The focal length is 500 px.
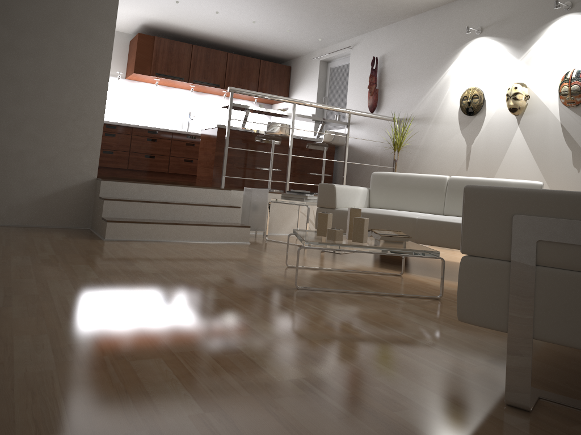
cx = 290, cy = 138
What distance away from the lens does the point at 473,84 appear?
17.4ft

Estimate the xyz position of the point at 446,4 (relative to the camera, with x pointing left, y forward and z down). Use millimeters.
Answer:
(-1821, 5808, -1568)

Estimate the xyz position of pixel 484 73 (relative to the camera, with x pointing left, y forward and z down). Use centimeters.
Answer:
(-203, 521, -67)

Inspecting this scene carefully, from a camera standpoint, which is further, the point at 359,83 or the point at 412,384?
the point at 359,83

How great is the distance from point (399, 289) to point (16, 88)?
346 centimetres

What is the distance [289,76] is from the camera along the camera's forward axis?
8.91m

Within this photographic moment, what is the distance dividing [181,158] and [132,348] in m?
6.51

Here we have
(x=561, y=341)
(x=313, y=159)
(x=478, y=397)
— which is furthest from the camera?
(x=313, y=159)

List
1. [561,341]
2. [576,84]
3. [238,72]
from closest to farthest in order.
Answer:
[561,341], [576,84], [238,72]

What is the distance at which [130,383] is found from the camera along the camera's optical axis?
4.10ft

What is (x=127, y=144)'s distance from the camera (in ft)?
24.5

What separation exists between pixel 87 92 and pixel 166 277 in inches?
97.0

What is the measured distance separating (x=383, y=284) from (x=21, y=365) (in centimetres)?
208

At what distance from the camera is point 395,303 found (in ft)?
7.98

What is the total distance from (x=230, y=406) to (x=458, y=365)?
0.82 metres

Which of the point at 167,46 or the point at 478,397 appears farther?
the point at 167,46

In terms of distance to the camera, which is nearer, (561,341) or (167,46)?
(561,341)

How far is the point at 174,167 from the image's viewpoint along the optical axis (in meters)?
7.82

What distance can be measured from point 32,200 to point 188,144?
3.82m

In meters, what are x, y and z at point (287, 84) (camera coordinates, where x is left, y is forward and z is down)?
(0.06, 8.89, -0.97)

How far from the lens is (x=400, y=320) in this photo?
211 cm

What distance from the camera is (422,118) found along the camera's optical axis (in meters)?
5.91

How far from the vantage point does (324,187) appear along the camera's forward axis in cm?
418
